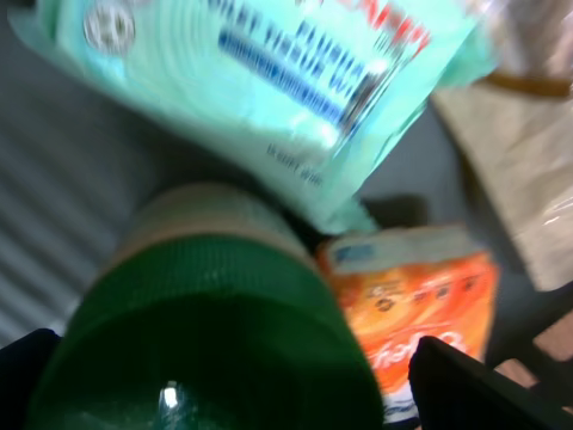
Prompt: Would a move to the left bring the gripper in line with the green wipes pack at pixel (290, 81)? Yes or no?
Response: no

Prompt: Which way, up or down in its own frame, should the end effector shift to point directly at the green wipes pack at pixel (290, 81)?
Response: Go up.

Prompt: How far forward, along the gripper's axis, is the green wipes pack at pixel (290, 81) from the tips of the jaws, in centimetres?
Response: Close to 4.3 centimetres.

